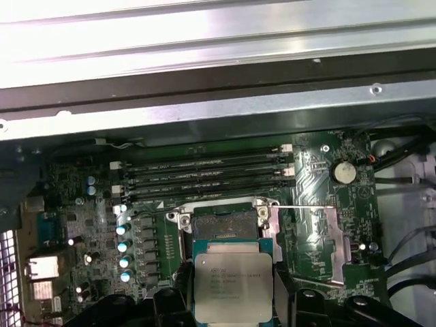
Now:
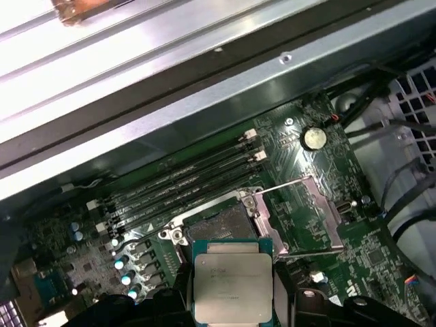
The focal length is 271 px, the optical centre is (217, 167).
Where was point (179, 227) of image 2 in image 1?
[189, 213]
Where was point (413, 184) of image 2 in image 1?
[423, 249]
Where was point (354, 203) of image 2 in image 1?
[363, 246]
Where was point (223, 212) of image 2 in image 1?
[235, 214]
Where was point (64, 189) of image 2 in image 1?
[97, 141]
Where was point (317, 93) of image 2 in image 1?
[362, 131]
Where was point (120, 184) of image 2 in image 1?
[145, 154]
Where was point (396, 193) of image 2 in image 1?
[404, 251]
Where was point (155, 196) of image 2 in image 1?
[175, 177]
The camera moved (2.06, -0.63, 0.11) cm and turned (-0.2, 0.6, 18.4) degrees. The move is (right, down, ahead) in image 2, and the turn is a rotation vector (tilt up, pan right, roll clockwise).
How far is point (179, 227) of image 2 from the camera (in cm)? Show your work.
In image 1: (189, 213)
Lens distortion: small
Without the rotation = (189, 213) rotated by (0.2, -0.6, -18.4) degrees = (202, 219)
Disparity in x = 202 - 179 = 23 px
Pixels from centre = 202 - 217 = -15 px
Depth = (focal length × move right - pixels from centre × move ahead) / disparity = (271 × 2.06 - (-15) × 0.11) / 23 = (558.26 - (-1.65)) / 23 = 559.91 / 23 = 24.3 cm
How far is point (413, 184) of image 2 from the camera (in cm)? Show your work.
In image 1: (423, 249)
Lens distortion: small
Without the rotation = (423, 249) rotated by (0.2, -0.6, -18.4) degrees = (433, 179)
Disparity in x = 433 - 413 = 20 px
Pixels from centre = 433 - 217 = 216 px
Depth = (focal length × move right - pixels from centre × move ahead) / disparity = (271 × 2.06 - 216 × 0.11) / 20 = (558.26 - 23.76) / 20 = 534.5 / 20 = 26.7 cm
